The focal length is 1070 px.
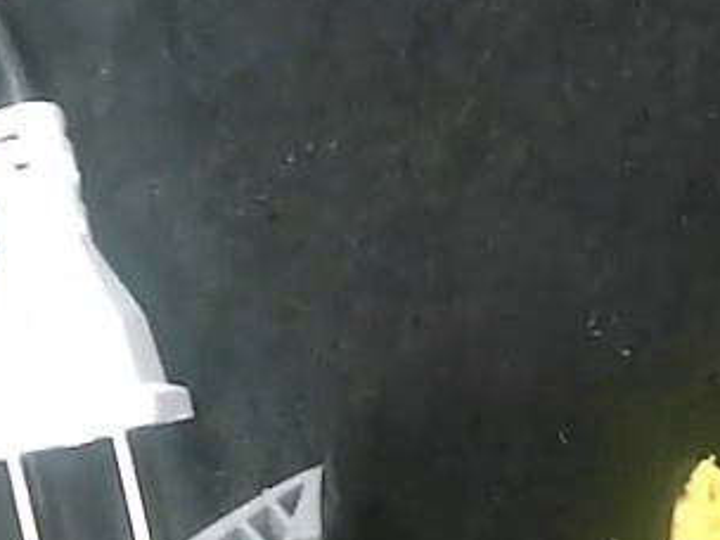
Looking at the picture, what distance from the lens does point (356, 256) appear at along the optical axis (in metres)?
0.128

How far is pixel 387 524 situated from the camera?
0.127 meters

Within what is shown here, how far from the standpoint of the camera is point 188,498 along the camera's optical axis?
129 millimetres

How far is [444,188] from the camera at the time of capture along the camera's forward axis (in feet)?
0.417

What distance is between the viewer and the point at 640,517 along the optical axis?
0.408 feet

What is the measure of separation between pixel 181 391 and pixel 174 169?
0.086ft

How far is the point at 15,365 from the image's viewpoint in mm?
116

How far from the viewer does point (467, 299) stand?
0.127 metres

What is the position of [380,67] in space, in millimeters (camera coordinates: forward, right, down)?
(128, 2, -24)

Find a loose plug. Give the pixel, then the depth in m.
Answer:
(62, 332), 0.117 m

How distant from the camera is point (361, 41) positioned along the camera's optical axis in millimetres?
128

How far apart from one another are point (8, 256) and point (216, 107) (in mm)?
29

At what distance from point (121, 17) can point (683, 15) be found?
0.065 meters

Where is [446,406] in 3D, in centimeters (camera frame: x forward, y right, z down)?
(12.7, 1.0, 1.6)
